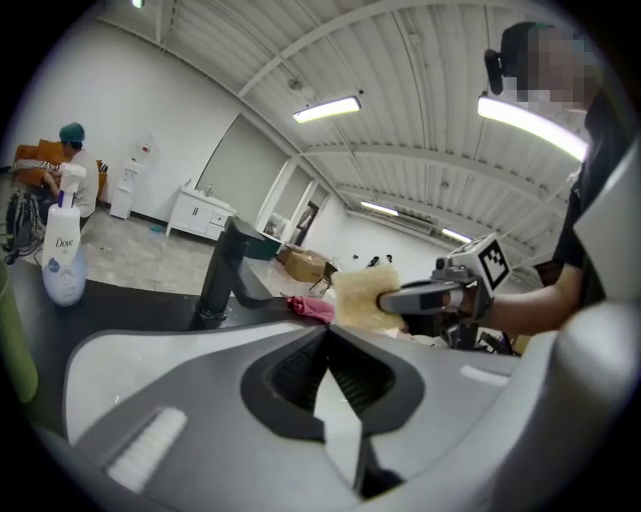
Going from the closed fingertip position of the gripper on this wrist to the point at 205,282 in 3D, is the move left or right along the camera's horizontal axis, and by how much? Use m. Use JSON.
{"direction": "left", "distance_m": 0.219}

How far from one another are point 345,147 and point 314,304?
3.09m

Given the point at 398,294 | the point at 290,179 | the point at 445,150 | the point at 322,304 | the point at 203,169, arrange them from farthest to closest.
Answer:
the point at 290,179
the point at 203,169
the point at 445,150
the point at 322,304
the point at 398,294

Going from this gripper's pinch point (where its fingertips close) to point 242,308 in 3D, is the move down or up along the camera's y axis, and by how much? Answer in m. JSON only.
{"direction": "down", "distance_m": 0.076}

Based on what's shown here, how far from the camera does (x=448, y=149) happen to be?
1.49 meters

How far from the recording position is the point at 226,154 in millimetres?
2335

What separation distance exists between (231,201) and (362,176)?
3.07 m

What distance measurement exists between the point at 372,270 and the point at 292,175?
411.4 cm

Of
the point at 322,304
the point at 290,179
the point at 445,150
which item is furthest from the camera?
the point at 290,179

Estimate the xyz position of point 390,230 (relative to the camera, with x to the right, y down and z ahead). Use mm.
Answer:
(2091, -663, 4574)

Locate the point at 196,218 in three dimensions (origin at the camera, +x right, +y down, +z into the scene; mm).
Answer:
(-2116, -545, 2041)

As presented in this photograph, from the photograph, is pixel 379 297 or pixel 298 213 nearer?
pixel 379 297

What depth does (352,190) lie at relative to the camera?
4251 millimetres

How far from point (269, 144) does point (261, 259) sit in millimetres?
2623

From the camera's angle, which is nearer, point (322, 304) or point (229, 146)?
point (322, 304)

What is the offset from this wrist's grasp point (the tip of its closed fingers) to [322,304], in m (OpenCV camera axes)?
(-0.015, 0.111, 0.339)

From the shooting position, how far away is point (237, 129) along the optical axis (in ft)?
7.34

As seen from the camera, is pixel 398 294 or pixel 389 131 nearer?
pixel 398 294

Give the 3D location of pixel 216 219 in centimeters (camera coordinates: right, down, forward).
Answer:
(-189.6, -56.1, 230.8)

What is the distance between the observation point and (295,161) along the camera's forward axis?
3446 mm

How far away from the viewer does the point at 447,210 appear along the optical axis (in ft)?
9.24

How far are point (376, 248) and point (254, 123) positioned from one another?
15.114 ft

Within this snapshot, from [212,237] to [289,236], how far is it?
7.244ft

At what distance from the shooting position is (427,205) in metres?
3.09

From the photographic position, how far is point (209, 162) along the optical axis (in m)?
2.17

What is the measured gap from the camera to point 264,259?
3319mm

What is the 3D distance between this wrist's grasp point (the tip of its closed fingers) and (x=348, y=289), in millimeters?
79
